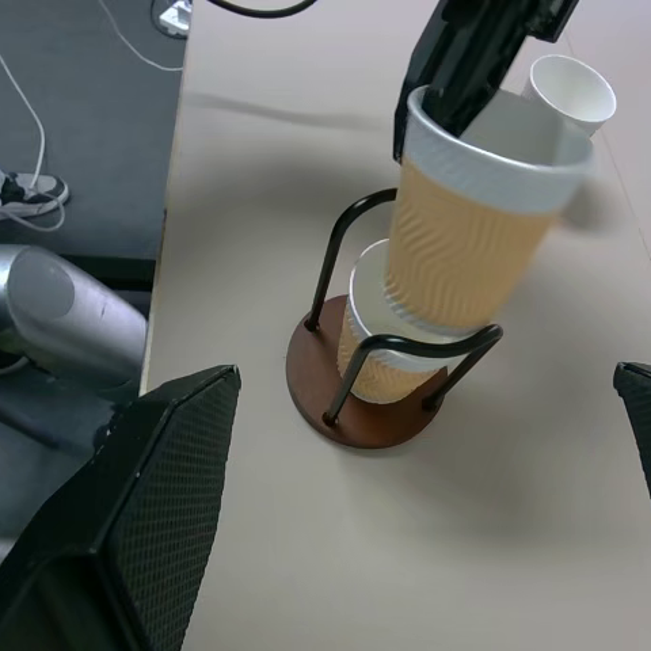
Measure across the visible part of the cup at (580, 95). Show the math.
Physical size ≈ 7.5 cm
Edge pixels: (531, 66), (611, 113)
Size in pixels = √((611 − 531)² + (113 − 66)²) = 93 px
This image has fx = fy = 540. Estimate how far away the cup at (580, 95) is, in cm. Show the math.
Depth = focal length × physical size / size in pixels = 540 × 7.5 / 93 = 43.5 cm
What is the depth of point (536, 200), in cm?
17.2
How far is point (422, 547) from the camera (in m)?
0.294
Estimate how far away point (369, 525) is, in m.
0.293
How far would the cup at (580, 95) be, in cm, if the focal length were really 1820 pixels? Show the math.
Depth = focal length × physical size / size in pixels = 1820 × 7.5 / 93 = 146.8 cm
